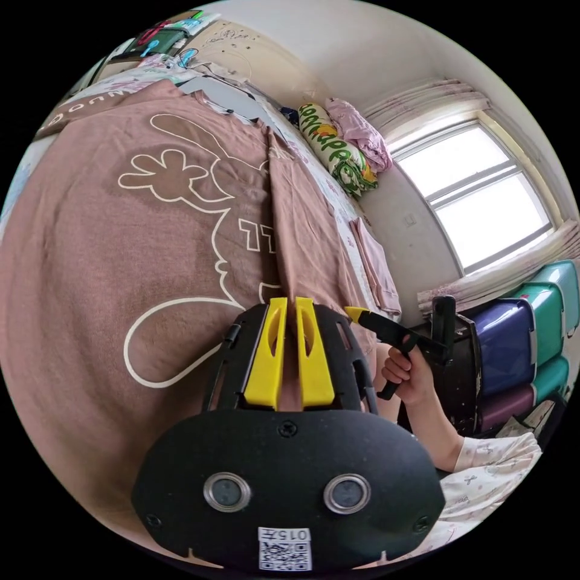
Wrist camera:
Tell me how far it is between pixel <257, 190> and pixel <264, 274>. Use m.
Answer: 0.176 m
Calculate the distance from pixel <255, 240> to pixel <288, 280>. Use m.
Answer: 0.075 m
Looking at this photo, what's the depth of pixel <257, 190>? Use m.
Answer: 0.274 m
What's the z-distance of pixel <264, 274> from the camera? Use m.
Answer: 0.226 m
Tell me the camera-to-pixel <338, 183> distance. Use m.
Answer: 1.327 m
